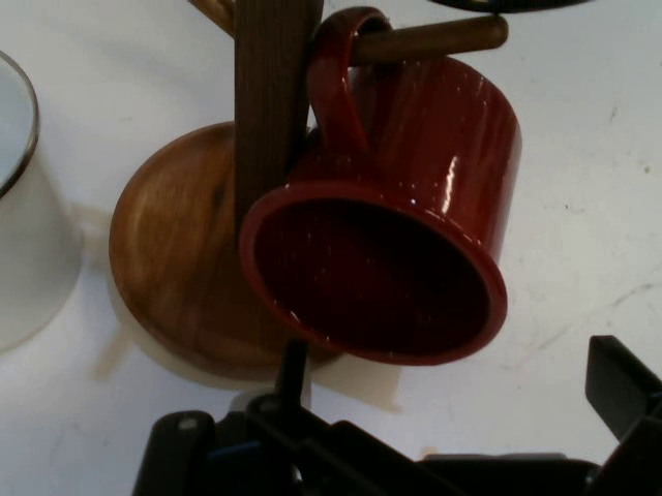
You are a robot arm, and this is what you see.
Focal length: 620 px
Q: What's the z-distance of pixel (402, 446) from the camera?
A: Roughly 28.5 cm.
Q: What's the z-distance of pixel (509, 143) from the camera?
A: Roughly 23.4 cm.
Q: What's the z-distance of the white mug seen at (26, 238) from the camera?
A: Roughly 24.8 cm.
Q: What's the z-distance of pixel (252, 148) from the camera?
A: Roughly 23.2 cm.
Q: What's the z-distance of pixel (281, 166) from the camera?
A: Roughly 23.3 cm.
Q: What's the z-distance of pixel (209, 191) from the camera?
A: Roughly 32.8 cm.
